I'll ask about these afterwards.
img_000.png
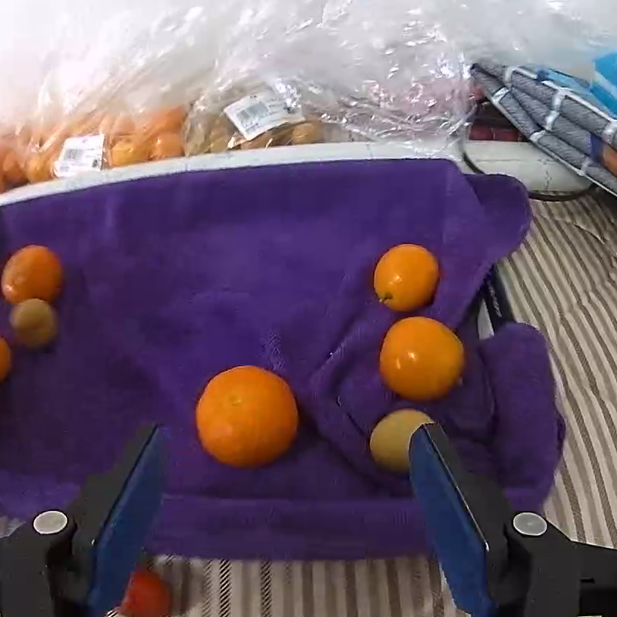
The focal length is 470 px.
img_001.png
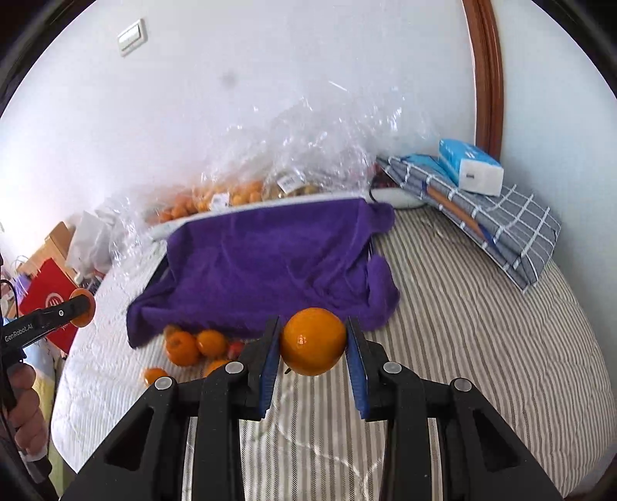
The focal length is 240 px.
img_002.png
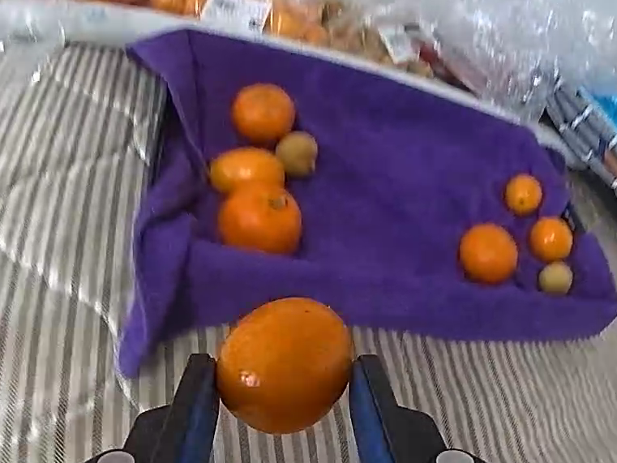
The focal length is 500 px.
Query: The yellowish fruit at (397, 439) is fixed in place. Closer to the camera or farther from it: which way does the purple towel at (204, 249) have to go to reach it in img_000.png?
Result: Closer.
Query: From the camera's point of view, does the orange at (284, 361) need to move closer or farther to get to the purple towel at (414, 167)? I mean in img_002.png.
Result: Farther.
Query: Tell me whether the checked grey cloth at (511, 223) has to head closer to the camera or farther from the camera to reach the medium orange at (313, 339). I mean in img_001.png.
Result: Closer.
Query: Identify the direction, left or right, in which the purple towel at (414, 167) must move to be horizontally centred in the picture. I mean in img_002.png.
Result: Left.
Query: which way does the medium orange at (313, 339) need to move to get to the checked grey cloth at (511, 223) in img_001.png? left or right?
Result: Right.
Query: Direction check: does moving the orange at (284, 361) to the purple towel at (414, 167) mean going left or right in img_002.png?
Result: Right.
